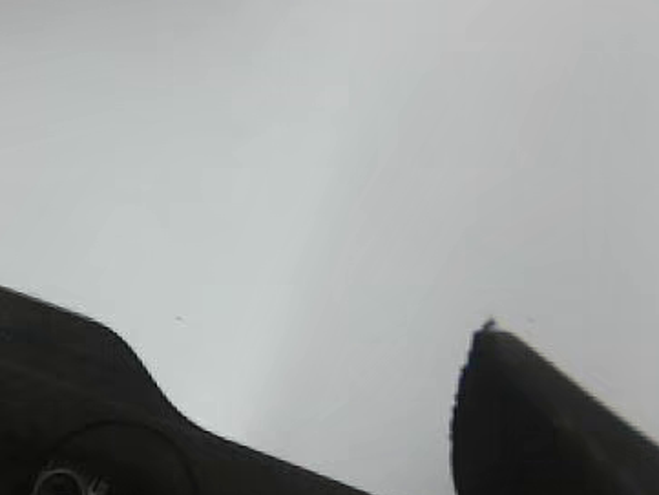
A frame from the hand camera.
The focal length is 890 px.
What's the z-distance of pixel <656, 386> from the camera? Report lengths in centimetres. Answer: Estimated at 31.9 centimetres.
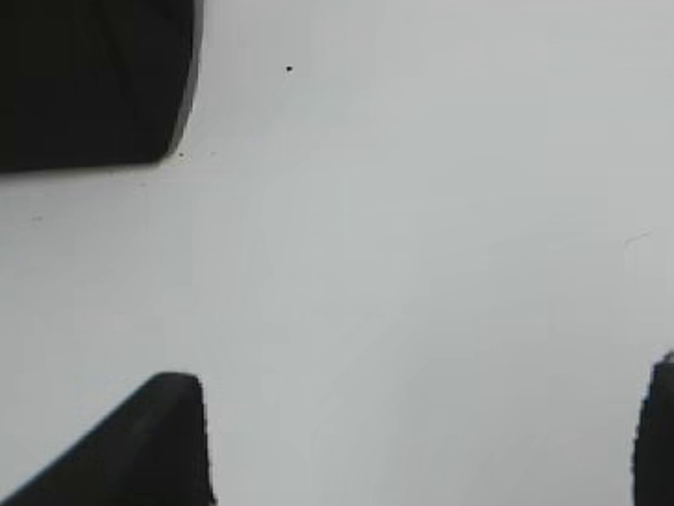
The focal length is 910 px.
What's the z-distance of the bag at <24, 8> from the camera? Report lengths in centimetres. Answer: Estimated at 37.9 centimetres.
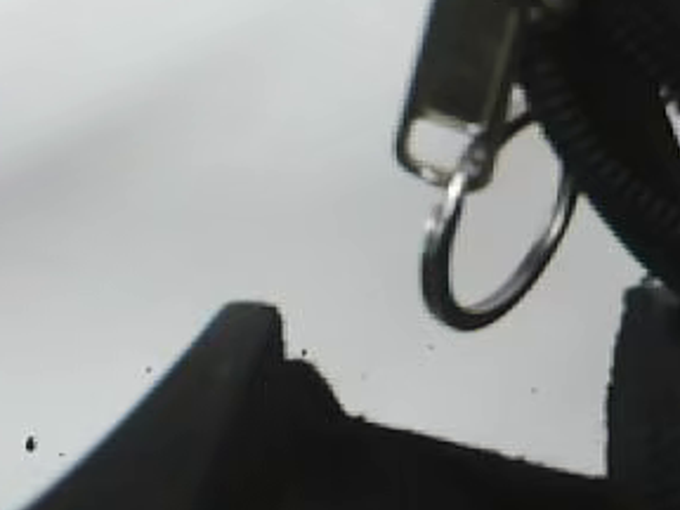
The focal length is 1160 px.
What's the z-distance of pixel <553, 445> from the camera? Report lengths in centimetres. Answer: Estimated at 30.9 centimetres.
